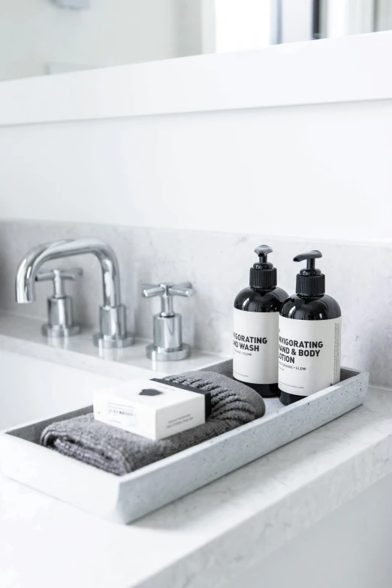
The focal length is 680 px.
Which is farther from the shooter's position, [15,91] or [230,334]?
[15,91]

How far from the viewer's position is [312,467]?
0.61 meters

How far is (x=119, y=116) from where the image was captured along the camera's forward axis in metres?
1.05

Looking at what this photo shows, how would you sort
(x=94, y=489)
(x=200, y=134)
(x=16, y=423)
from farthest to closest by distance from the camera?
(x=16, y=423) → (x=200, y=134) → (x=94, y=489)

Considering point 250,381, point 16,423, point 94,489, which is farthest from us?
point 16,423

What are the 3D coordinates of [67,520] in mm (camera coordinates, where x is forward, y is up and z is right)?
(535, -178, -101)

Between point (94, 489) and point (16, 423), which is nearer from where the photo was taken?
point (94, 489)

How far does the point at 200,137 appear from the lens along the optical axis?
38.3 inches

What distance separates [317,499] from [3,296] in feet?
2.95

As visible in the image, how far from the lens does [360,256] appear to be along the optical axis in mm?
833

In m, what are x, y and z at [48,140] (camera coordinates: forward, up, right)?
(1.18, 0.27, -0.26)

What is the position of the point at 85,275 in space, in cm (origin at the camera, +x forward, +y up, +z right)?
(116, 3, -19)

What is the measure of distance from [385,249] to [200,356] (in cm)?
32

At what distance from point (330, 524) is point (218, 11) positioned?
69cm

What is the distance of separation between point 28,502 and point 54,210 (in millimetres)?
722

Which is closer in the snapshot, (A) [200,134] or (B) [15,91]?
(A) [200,134]

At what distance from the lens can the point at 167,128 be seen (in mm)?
1006

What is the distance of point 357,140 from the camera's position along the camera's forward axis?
32.4 inches

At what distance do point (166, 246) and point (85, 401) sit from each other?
10.5 inches

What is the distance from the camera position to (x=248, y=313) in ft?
2.55

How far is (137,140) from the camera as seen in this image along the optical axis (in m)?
1.05

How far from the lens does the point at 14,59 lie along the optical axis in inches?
48.1

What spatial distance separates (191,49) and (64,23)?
31cm
